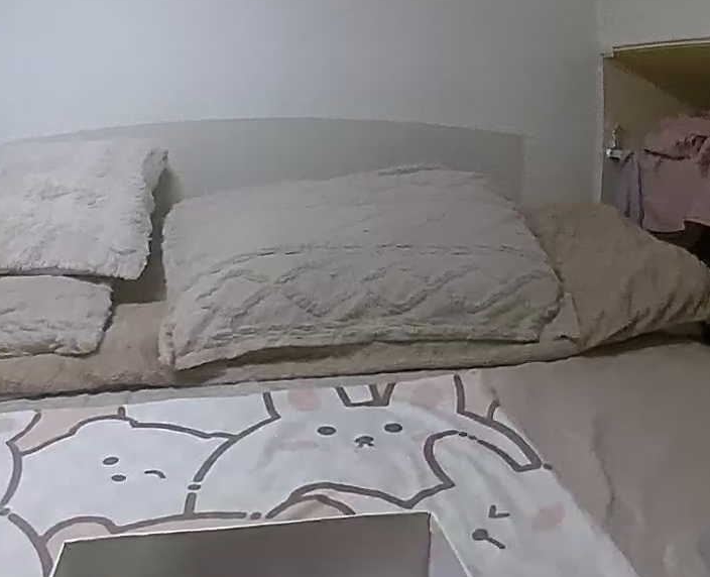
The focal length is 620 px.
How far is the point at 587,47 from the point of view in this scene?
4.611ft

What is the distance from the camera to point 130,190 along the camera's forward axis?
1099 mm

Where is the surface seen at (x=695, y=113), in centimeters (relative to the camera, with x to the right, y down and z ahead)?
(82.9, -47.8, 133.1)

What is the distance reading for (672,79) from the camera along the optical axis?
1416mm

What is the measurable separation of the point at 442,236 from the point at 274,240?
0.285 m

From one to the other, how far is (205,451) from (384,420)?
0.235 meters

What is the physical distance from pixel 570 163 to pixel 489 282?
0.620 metres

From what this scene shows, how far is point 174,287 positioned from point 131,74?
0.520 meters

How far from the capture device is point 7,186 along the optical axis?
40.98 inches

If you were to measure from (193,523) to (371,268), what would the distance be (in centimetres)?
55.1

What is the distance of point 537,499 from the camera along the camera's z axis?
0.601 meters

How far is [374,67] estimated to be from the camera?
52.01 inches

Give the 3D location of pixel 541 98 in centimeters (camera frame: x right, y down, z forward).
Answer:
(44.7, -47.3, 141.1)

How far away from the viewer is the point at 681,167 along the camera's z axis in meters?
1.162

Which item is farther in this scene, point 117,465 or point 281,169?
point 281,169

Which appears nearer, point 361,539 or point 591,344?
point 361,539

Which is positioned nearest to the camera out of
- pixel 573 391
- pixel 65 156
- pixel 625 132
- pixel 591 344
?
pixel 573 391

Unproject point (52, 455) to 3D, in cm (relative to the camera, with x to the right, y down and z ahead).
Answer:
(-36.8, 19.2, 67.6)

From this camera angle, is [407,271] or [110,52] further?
[110,52]

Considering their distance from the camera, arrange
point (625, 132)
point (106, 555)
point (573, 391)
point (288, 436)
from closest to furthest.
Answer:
point (106, 555)
point (288, 436)
point (573, 391)
point (625, 132)

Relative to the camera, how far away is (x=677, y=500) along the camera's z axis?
598 mm

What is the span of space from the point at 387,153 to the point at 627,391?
0.729m

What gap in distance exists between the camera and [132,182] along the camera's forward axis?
1.111 m
